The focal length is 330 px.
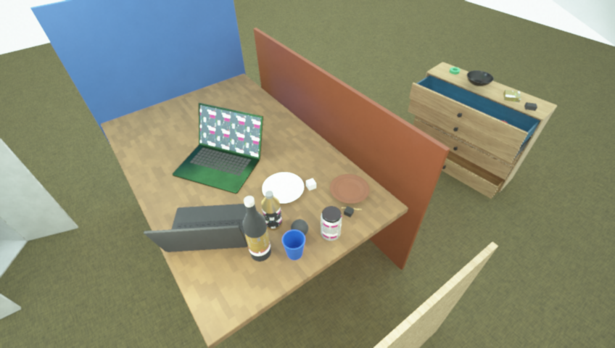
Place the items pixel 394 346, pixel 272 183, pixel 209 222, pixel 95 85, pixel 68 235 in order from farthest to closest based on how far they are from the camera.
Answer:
pixel 68 235
pixel 95 85
pixel 272 183
pixel 209 222
pixel 394 346

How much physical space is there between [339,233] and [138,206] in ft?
5.191

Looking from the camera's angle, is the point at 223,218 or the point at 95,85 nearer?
the point at 223,218

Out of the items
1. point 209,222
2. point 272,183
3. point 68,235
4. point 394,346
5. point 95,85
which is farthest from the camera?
point 68,235

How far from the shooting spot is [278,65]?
197.0 cm

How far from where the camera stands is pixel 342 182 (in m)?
1.441

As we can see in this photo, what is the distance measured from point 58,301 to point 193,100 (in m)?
1.305

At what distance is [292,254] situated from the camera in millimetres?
1142

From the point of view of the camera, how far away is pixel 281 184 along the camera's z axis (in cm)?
144.1

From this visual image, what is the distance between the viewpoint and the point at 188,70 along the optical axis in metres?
1.907

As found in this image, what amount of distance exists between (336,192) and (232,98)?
94.4 centimetres

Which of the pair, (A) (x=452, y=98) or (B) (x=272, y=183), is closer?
(B) (x=272, y=183)

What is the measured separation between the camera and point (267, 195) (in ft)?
3.826

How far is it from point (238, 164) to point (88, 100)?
0.885 m

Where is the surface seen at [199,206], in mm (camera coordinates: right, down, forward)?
(-446, 133, 1353)

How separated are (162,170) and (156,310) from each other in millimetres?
762

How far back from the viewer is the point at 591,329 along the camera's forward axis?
160.7cm

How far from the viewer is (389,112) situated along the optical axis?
1.382 meters

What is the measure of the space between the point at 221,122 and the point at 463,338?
5.100 ft

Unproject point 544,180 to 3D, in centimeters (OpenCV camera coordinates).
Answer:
(165.9, 4.3, 230.3)

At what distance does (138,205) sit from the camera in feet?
7.249

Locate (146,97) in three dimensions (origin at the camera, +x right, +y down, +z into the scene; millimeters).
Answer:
(-905, -431, 1853)
